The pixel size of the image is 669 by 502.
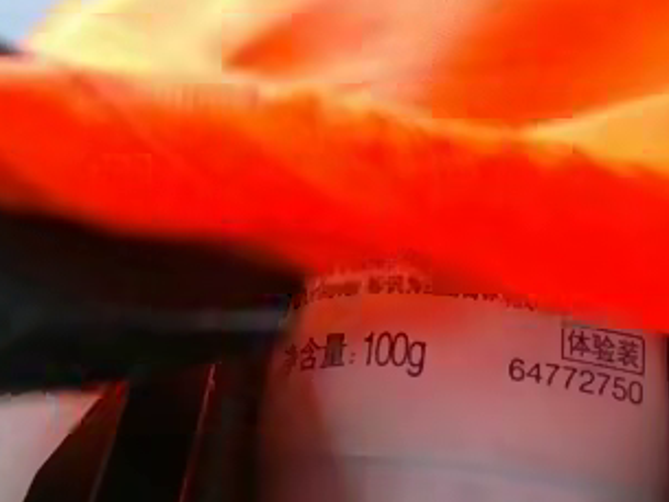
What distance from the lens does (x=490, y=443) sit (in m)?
0.067

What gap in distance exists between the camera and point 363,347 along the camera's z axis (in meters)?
0.071

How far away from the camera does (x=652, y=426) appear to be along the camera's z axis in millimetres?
71

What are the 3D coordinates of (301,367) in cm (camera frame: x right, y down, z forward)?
(-0.3, 1.0, 7.4)

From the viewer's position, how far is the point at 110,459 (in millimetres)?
64

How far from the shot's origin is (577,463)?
6.8cm

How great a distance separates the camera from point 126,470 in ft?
0.209

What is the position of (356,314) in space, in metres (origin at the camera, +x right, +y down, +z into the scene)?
(0.002, 0.005, 0.072)

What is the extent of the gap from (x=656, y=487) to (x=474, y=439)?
17 millimetres

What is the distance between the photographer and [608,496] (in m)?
0.068

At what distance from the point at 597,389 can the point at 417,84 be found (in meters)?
0.033

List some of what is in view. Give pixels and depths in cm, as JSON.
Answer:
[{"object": "white tube", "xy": [461, 465], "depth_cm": 6.7}]

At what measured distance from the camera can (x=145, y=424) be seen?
67 millimetres
